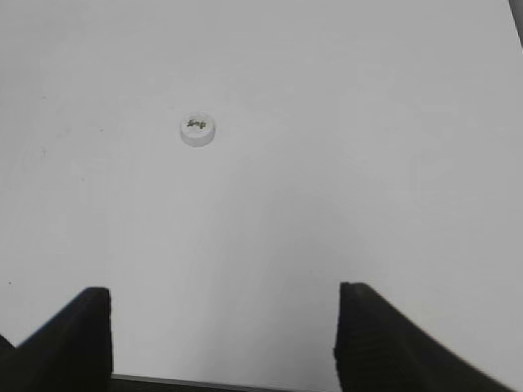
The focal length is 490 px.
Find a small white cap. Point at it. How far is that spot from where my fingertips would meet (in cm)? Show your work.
Where the fingertips would meet: at (227, 321), depth ≈ 12.1 cm
Small white cap: at (197, 124), depth ≈ 43.2 cm
Forward = object depth - fingertip depth = 43.2 - 12.1 = 31.1 cm
Right of the fingertips ≈ -2.9 cm
Down from the fingertips ≈ -11.0 cm
Distance = √(forward² + right² + down²) = √(31.1² + (-2.9)² + (-11.0)²) = 33.1 cm
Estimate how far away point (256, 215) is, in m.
0.397
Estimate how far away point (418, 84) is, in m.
0.471
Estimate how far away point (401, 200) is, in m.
0.408
